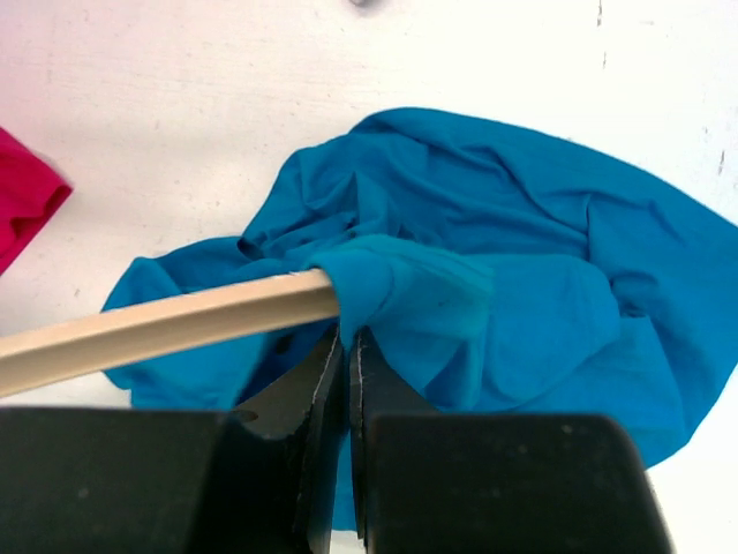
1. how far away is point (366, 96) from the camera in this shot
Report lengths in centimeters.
It's 34.0 centimeters away.
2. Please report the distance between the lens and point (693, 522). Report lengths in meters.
0.275 meters, roughly.
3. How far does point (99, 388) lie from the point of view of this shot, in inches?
13.8 inches or so.
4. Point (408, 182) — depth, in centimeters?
Close to 31.2 centimeters.
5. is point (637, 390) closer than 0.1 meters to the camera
No.
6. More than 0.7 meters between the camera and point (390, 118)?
No.
